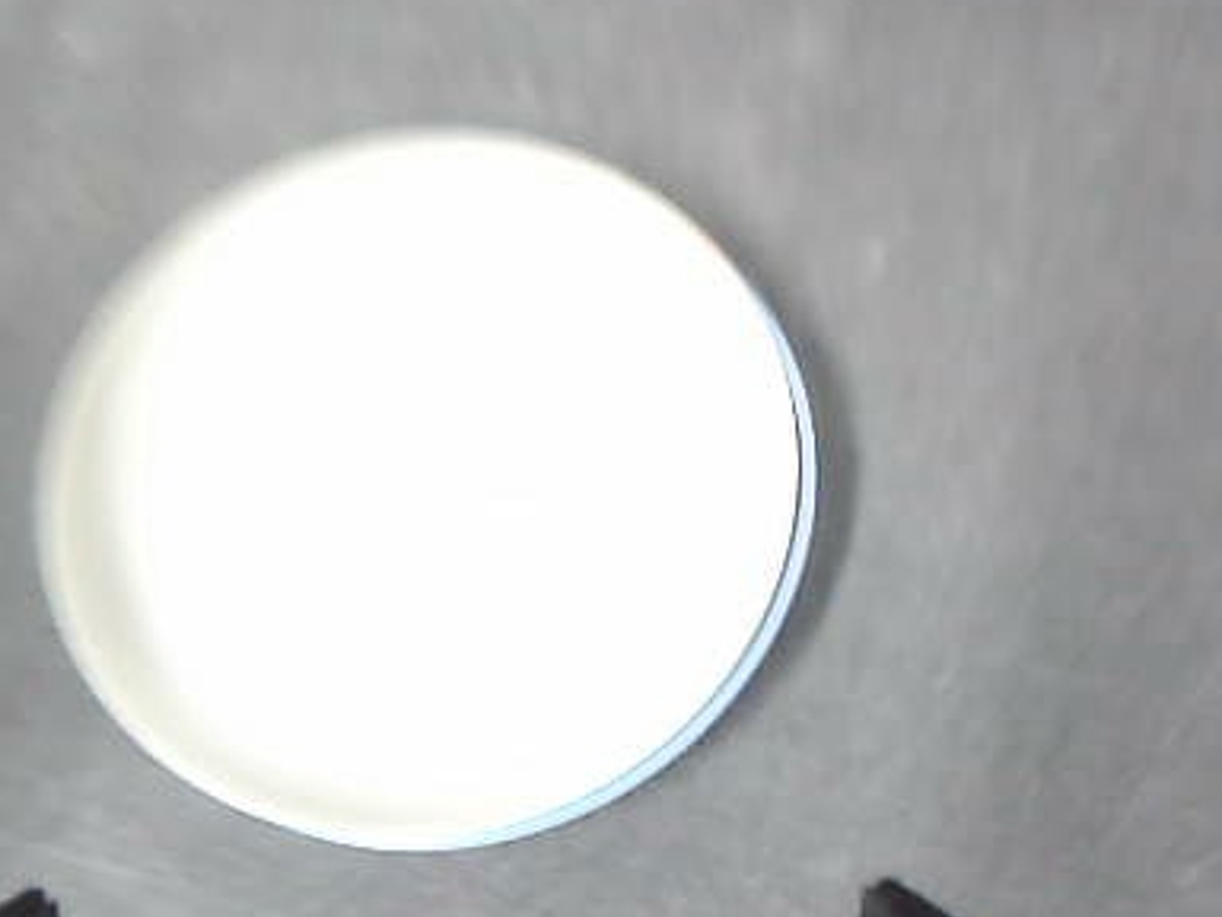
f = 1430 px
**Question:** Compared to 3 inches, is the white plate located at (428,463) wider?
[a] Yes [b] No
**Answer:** a

